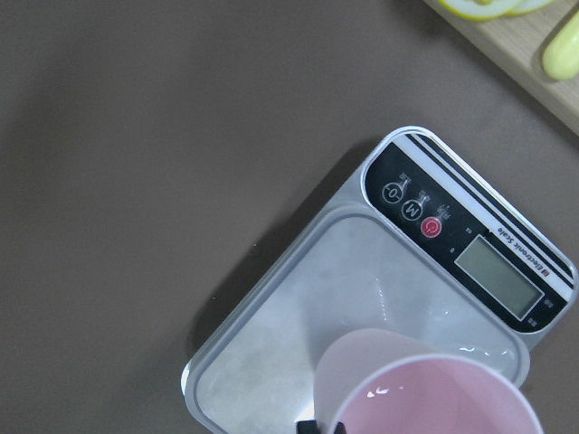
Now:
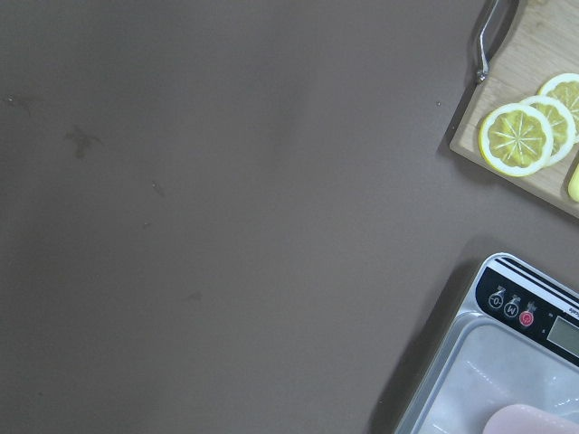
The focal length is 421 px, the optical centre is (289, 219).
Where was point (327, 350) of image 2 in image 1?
[153, 215]
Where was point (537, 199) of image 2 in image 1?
[498, 72]
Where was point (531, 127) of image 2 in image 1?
out of view
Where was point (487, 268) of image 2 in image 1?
[391, 145]
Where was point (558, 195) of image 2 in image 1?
[527, 65]
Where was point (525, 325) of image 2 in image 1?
[426, 236]
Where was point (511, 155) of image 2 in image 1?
out of view
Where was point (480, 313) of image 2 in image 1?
[365, 204]
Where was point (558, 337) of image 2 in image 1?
[471, 264]
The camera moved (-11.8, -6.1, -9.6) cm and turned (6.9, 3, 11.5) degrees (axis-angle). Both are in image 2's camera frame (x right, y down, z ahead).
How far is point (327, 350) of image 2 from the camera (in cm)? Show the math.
In image 1: (153, 215)
Lens distortion: small
With the camera's turn undone = (153, 215) rotated by (-6.9, -3, -11.5) degrees = (134, 296)
Parallax in x = 134 − 327 = -193 px
Pixels from centre = 134 − 289 = -155 px
Depth = (focal length × move right − pixels from centre × move ahead) / parallax = (421 × (-11.8) − (-155) × (-9.6)) / (-193) = (-4967.8 − 1488) / (-193) = -6455.8 / (-193) = 33.4 cm
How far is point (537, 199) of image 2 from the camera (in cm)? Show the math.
In image 1: (498, 72)
Lens distortion: small
With the camera's turn undone = (498, 72) rotated by (-6.9, -3, -11.5) degrees = (438, 95)
Parallax in y = 95 − 199 = -104 px
Pixels from centre = 95 − 219 = -124 px
Depth = (focal length × move down − pixels from centre × move ahead) / parallax = (421 × (-6.1) − (-124) × (-9.6)) / (-104) = (-2568.1 − 1190.4) / (-104) = -3758.5 / (-104) = 36.1 cm
